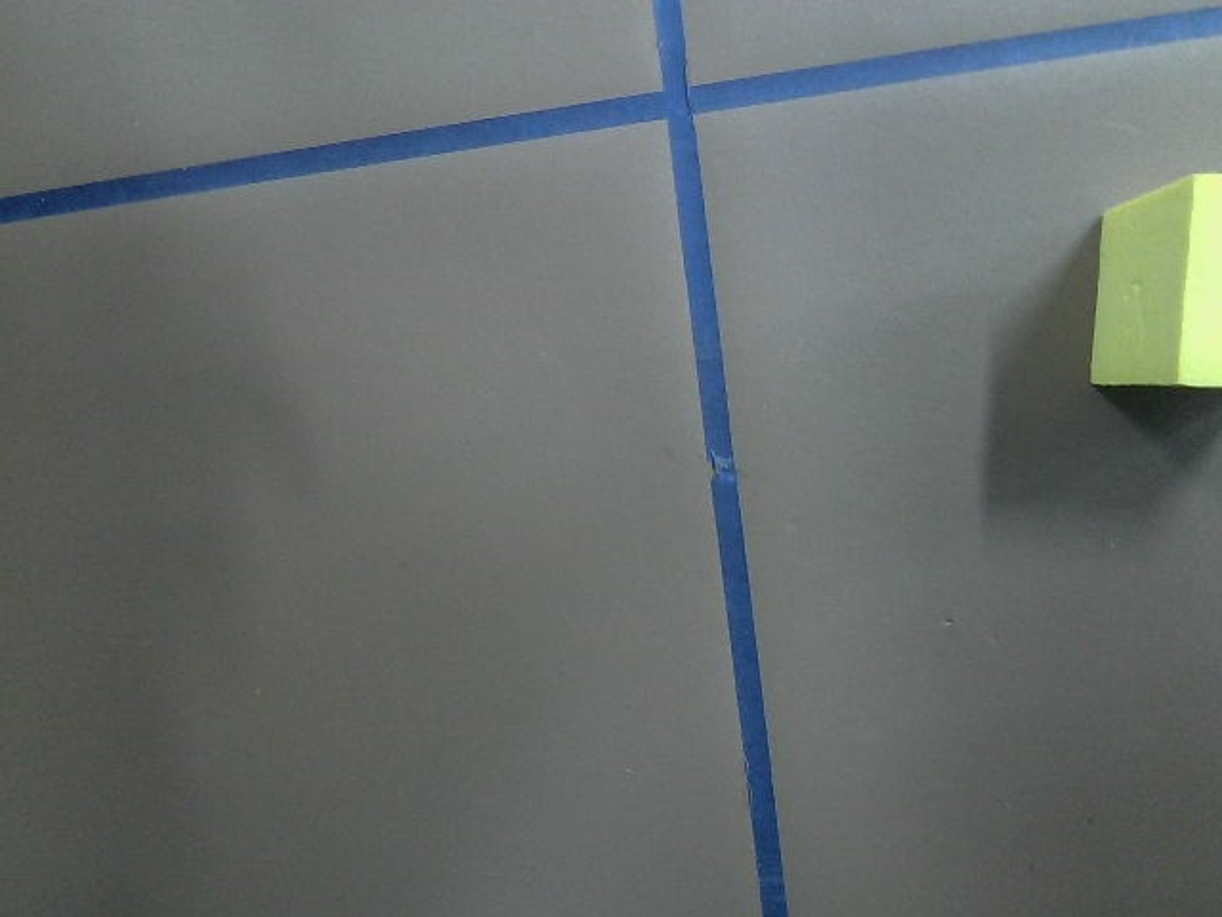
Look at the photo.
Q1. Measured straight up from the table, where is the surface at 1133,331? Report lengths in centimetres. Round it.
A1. 3 cm

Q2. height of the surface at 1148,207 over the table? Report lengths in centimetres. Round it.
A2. 3 cm

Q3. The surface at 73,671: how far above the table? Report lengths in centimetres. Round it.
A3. 0 cm

